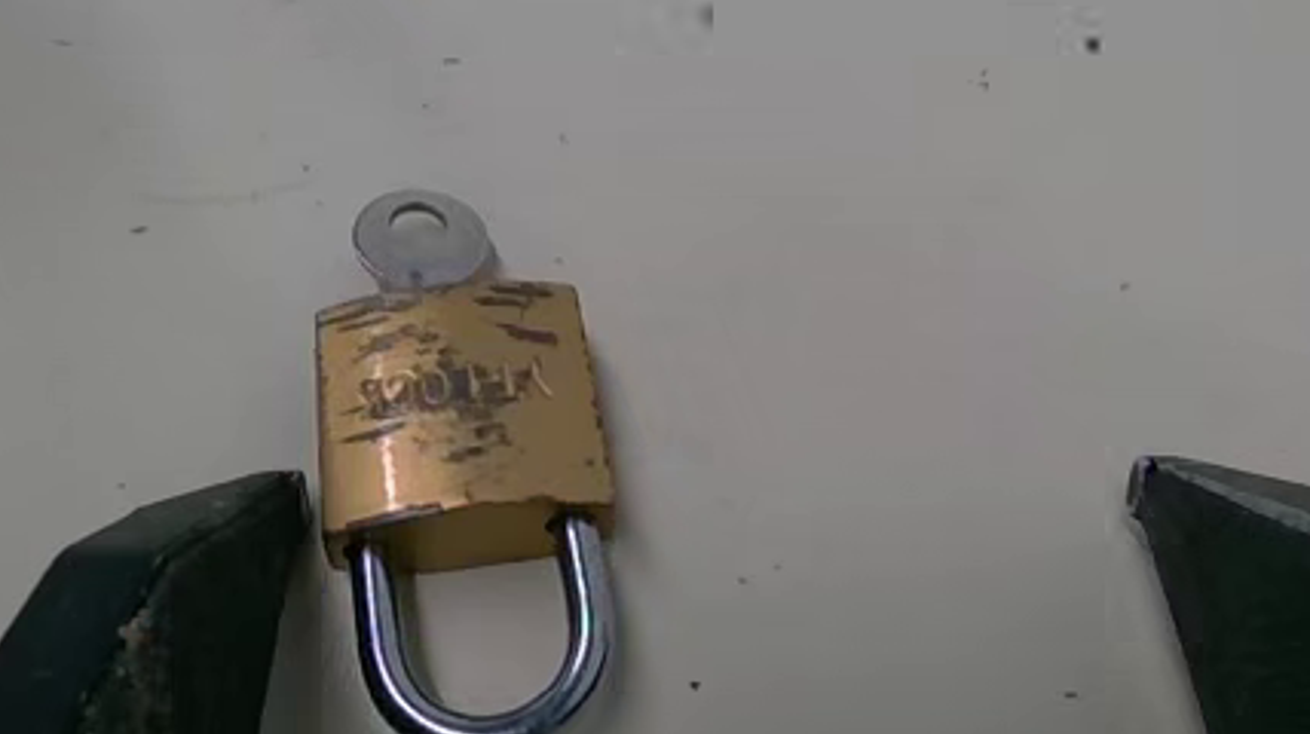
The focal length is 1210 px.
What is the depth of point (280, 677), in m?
0.10
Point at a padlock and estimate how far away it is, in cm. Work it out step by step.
Position in the image: (463, 444)
Opposite edges: (323, 479), (607, 463)
Apparent span = √((607 - 323)² + (479 - 463)²) = 284 px
Physical span ≈ 2.3 cm
Distance from the camera = focal length · physical span / apparent span = 1210 · 2.3 / 284 = 9.8 cm
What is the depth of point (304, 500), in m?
0.10
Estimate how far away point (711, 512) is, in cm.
10.6
